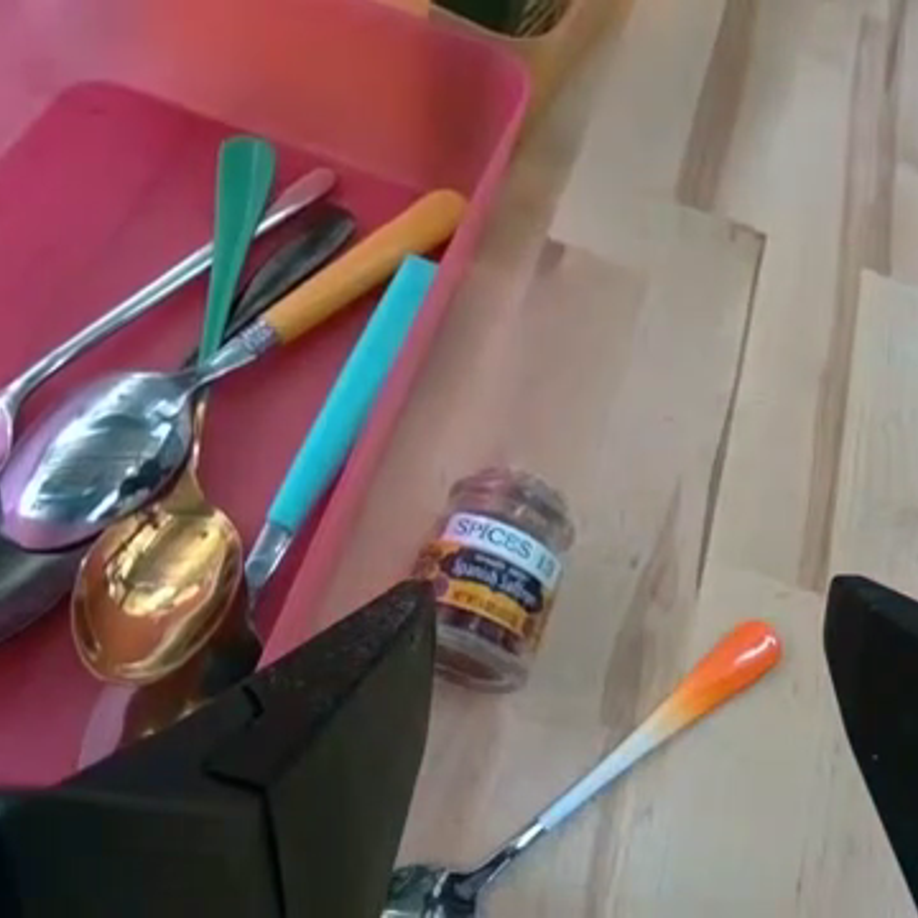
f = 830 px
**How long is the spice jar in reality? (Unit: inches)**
2.4 in

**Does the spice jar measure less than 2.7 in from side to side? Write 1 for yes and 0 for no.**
1

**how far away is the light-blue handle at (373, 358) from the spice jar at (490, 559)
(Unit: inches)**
3.6 in

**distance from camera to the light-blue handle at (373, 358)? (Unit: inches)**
10.7 in

